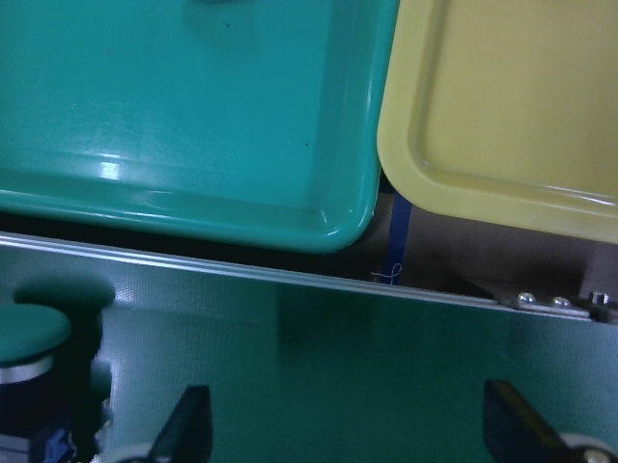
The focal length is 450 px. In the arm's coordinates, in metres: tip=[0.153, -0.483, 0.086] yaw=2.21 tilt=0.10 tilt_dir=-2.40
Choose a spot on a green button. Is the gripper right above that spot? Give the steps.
Green button: pixel (33, 328)
Spot straight below the gripper: (341, 375)
Error right in the image: about -0.112 m
Error up in the image: about 0.024 m
Image right, in the arm's axes = (cos(yaw), sin(yaw)) = (cos(2.21), sin(2.21)) = (-0.597, 0.803)
Image up, in the arm's axes = (-sin(yaw), cos(yaw)) = (-0.803, -0.597)
Move = error right * image right + error up * image up = -0.112 * (-0.597, 0.803) + 0.024 * (-0.803, -0.597) = (0.048, -0.104) m
Target = tip + move = (0.153, -0.483) + (0.048, -0.104) = (0.201, -0.587) m
Length of the move = sqrt(0.048^2 + (-0.104)^2) = 0.115 m
Lined up (within 0.02 m)? 0.115 >= 0.02, so no
